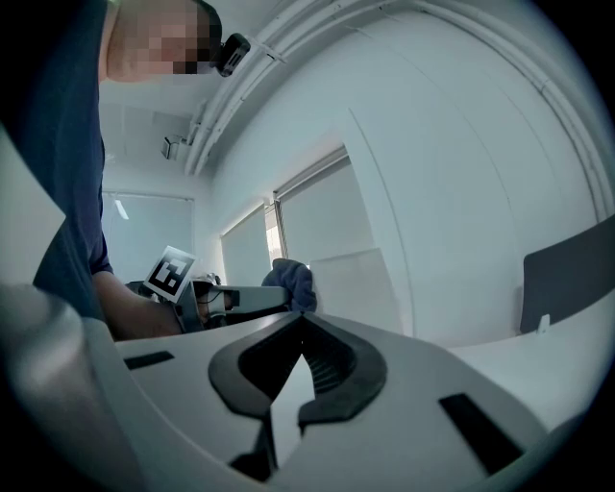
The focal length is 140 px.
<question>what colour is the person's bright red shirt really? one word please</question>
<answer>blue</answer>
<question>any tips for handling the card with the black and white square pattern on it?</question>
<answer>hold it by the edges, don't bend it</answer>
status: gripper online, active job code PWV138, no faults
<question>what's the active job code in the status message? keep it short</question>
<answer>PWV138</answer>
<question>I'd like to know the distance between the spot at 291,280 and the shade at 329,213. (in mm) Use a full sentence.</question>
<answer>The shade at 329,213 lies at a distance from the spot at 291,280 of about 728 mm.</answer>
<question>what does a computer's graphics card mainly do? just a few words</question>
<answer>renders images for the display</answer>
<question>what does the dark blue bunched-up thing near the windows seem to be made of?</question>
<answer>some kind of soft fabric</answer>
